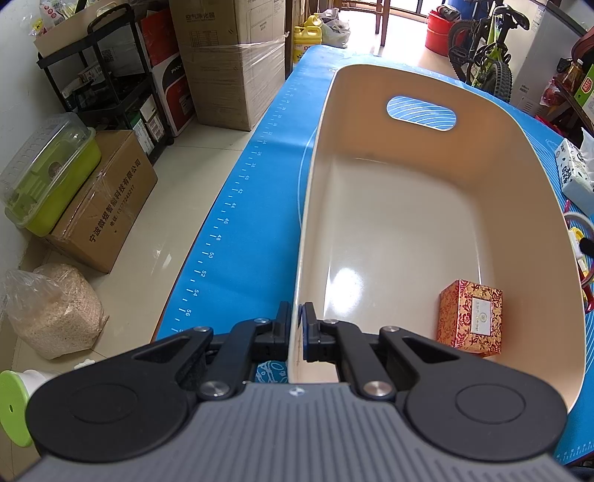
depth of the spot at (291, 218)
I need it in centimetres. 27.0
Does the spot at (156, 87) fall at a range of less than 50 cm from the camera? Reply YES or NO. NO
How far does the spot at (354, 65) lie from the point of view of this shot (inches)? 8.5
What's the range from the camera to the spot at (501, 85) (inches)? 18.3
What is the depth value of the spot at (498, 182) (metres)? 0.237
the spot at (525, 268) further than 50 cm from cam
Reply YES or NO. NO
